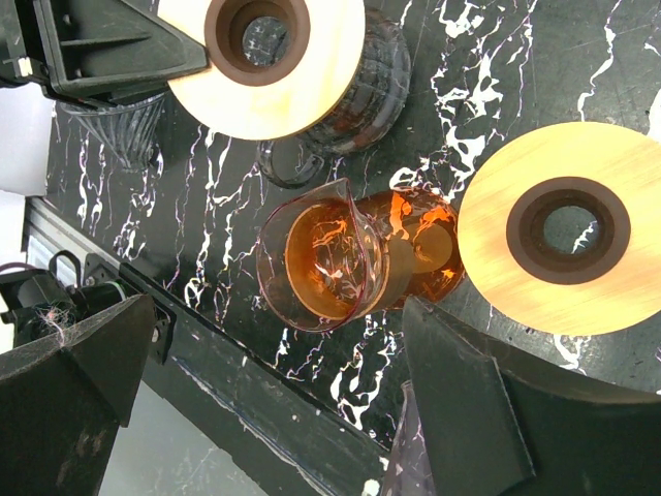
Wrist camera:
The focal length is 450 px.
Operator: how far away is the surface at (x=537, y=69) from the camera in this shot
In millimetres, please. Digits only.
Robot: 286
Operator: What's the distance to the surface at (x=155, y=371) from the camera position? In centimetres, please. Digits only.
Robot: 53.6
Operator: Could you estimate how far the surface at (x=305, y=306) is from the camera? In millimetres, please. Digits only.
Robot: 259
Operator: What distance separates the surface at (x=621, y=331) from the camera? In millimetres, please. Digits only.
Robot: 271
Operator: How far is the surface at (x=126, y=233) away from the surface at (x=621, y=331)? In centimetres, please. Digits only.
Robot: 51.4
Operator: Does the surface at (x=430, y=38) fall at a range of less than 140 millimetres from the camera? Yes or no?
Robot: no
